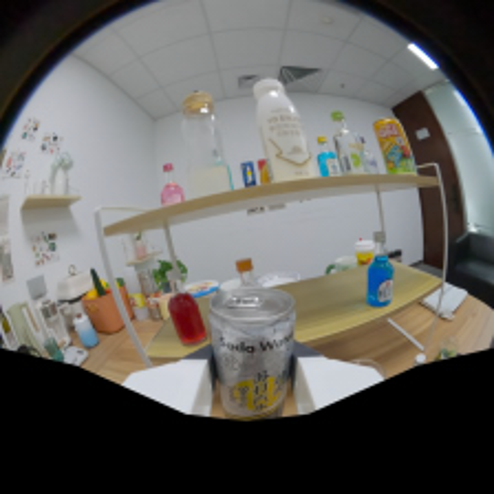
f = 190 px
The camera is 14.0 cm above the shelf.
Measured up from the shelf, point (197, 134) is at 24.5 cm.
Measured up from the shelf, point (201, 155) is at 21.7 cm.
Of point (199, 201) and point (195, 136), point (199, 201) is lower.
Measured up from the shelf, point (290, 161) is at 19.2 cm.
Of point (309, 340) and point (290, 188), point (290, 188) is higher.
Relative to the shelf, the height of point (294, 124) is 23.5 cm.
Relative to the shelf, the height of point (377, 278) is 4.3 cm.
